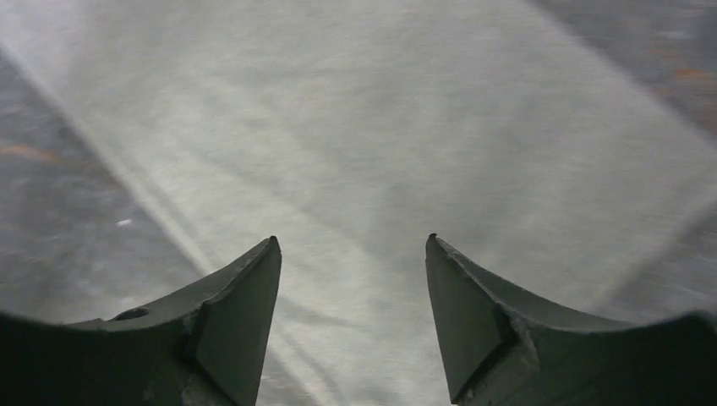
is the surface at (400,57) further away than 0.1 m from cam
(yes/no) Yes
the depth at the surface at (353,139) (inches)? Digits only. 8.5
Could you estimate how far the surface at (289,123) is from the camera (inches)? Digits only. 8.9
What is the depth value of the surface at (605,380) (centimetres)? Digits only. 4.8
